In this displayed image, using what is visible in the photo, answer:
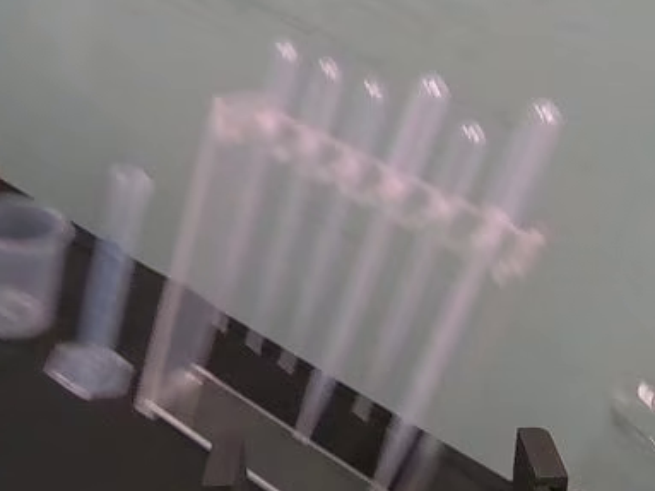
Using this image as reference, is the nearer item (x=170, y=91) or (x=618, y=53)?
(x=618, y=53)

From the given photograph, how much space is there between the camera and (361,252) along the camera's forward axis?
2.207 feet

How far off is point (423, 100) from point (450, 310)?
0.092 meters

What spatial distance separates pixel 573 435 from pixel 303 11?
1.667ft

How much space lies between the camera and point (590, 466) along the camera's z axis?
277mm

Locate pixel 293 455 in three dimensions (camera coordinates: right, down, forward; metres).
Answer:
(-0.019, 0.120, 0.389)

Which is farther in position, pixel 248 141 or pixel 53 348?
pixel 53 348

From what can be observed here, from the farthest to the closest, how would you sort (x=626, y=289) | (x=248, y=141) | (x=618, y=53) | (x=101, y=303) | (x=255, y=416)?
(x=626, y=289) → (x=618, y=53) → (x=255, y=416) → (x=101, y=303) → (x=248, y=141)

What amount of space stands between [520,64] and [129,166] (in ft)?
1.655

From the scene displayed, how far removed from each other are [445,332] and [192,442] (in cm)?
16.8

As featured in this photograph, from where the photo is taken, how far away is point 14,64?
90.5 cm

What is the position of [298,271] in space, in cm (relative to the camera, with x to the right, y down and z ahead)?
(-2.9, 2.5, 68.6)

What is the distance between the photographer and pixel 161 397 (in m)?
0.393

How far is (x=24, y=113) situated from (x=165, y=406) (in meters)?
0.675

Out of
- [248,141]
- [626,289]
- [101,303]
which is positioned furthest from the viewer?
[626,289]

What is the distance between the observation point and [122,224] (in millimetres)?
354

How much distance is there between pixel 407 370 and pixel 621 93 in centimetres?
33.2

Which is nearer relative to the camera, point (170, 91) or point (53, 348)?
point (53, 348)

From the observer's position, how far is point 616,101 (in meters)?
0.569

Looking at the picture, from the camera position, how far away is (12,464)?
33.8cm

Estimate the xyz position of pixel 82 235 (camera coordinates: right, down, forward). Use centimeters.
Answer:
(-19.2, -0.8, 53.2)

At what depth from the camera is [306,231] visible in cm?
67.1

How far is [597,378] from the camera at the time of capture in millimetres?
646
